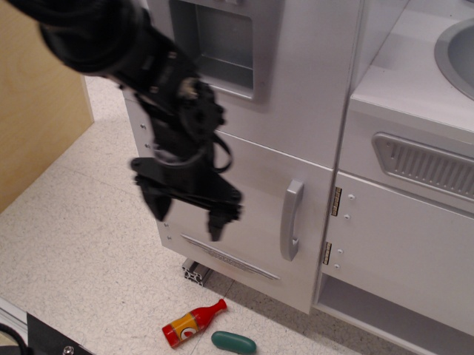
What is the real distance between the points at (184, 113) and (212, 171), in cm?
10.4
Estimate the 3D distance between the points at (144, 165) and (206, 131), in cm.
9.0
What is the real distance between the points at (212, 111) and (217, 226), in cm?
11.6
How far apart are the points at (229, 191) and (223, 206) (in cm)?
1.6
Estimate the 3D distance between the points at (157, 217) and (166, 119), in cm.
14.1
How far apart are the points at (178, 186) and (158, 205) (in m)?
0.053
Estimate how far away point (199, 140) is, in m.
0.323
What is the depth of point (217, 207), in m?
0.380
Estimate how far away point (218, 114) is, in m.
0.327
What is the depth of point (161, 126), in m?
0.315
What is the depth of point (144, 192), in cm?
39.5
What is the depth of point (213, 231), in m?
0.404
